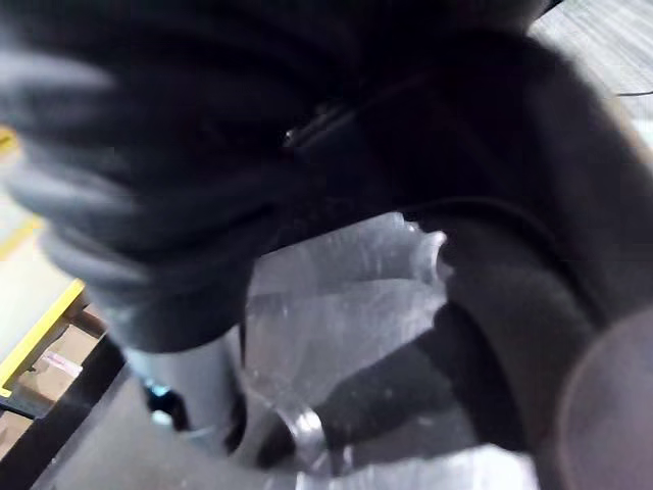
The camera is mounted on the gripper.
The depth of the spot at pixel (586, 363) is 10.3 cm.
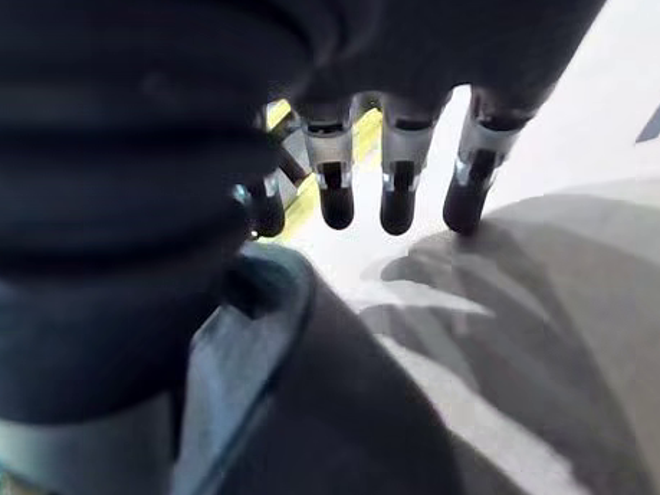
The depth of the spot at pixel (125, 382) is 6.7 cm.
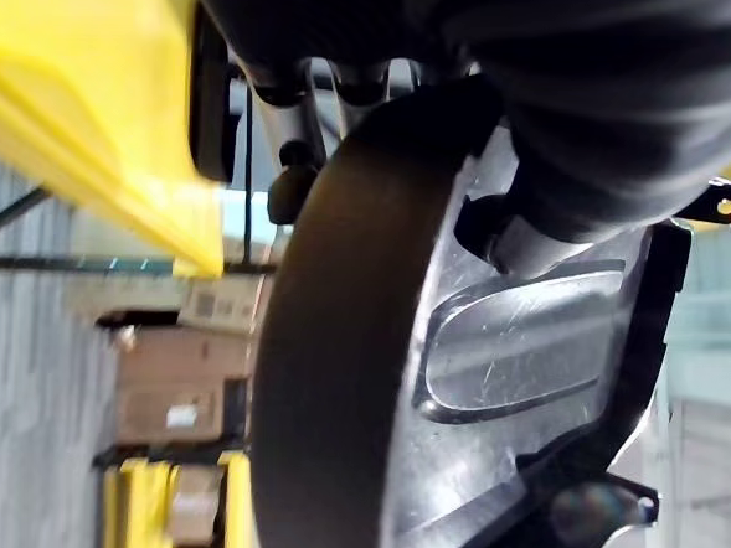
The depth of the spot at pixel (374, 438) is 6.9 cm.
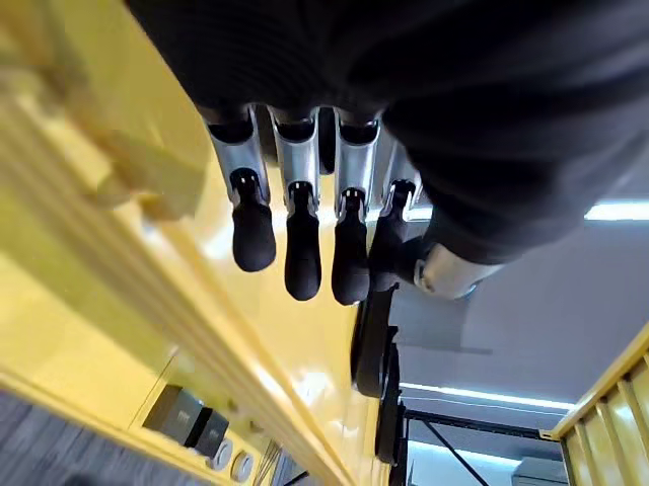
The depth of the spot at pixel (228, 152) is 11.5 cm.
